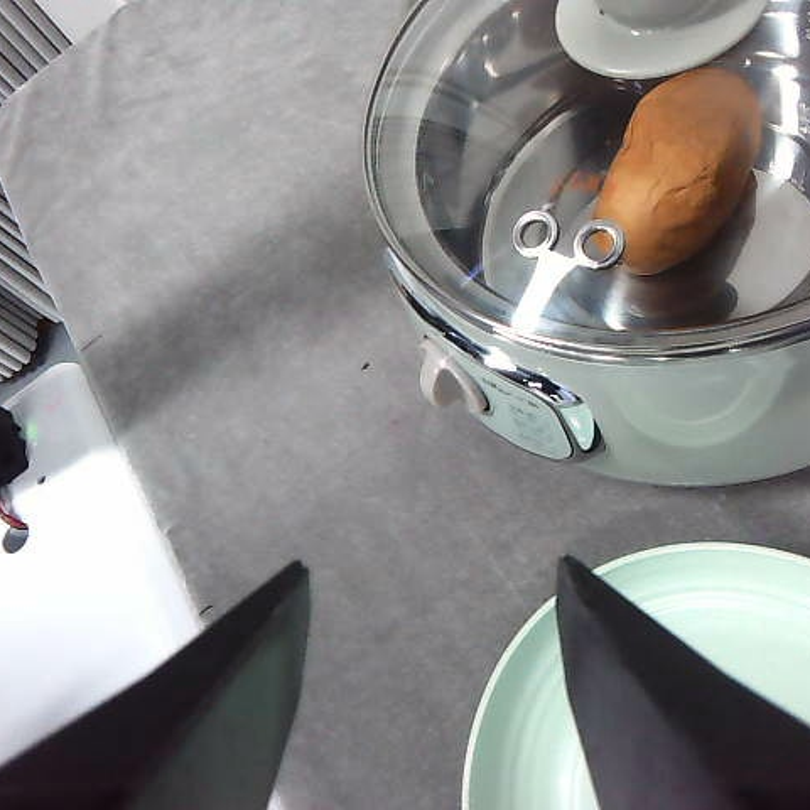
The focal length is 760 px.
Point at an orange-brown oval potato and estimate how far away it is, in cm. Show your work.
Position in the image: (679, 172)
Endpoints: (622, 147), (740, 197)
Apparent size = sqrt((740 - 622)^2 + (197 - 147)^2) = 128 px
Physical size ≈ 5.4 cm
Depth = focal length * physical size / apparent size = 760 * 5.4 / 128 = 32.1 cm
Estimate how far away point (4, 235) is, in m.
1.432
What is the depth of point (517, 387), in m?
0.281
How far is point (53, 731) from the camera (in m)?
0.424
